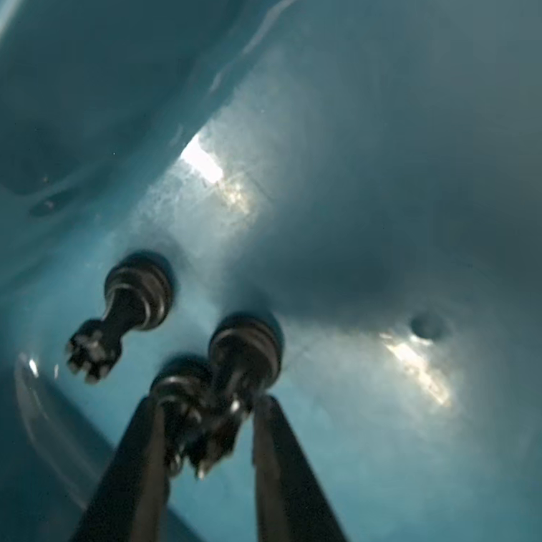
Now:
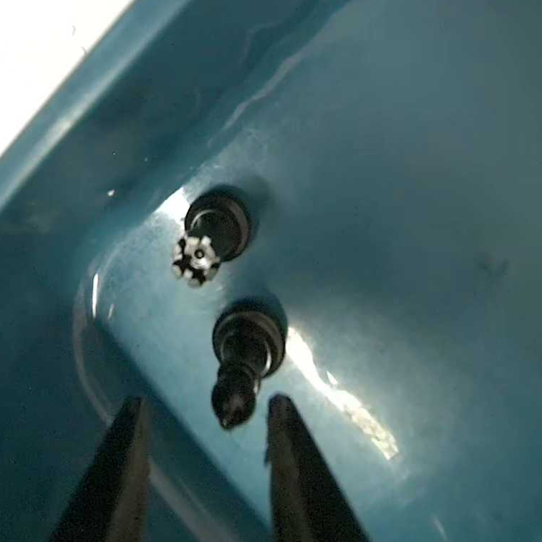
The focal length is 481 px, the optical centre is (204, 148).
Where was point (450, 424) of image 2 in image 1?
[398, 482]
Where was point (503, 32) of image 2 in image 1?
[413, 78]
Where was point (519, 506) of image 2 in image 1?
out of view
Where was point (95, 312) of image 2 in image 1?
[42, 373]
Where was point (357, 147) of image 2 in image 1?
[269, 209]
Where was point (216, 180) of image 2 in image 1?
[134, 246]
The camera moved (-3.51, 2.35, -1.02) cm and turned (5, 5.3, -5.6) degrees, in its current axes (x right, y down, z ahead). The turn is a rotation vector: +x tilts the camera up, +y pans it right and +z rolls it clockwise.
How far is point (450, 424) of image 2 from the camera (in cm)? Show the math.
Match in image 1: (398, 482)
Lens distortion: small, but non-square pixels can throw off triangulation
Estimated depth ≈ 12.4 cm
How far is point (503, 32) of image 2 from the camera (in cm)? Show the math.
Match in image 1: (413, 78)
Lens distortion: small, but non-square pixels can throw off triangulation
Estimated depth ≈ 10.8 cm
